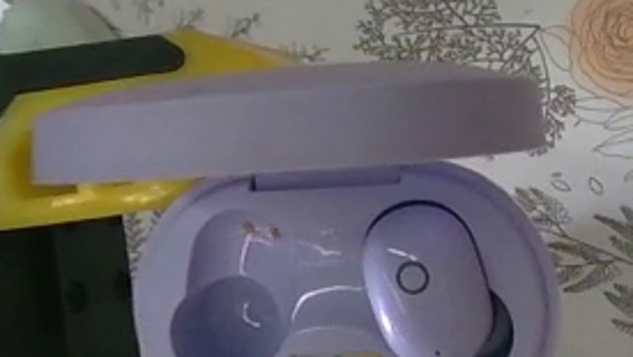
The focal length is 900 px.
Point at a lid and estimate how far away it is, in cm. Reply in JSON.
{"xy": [355, 114], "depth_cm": 8.4}
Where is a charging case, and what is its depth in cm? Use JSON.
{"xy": [302, 153], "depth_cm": 8.4}
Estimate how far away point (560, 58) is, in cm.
27.3
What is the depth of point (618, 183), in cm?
26.0
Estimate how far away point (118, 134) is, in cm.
9.1
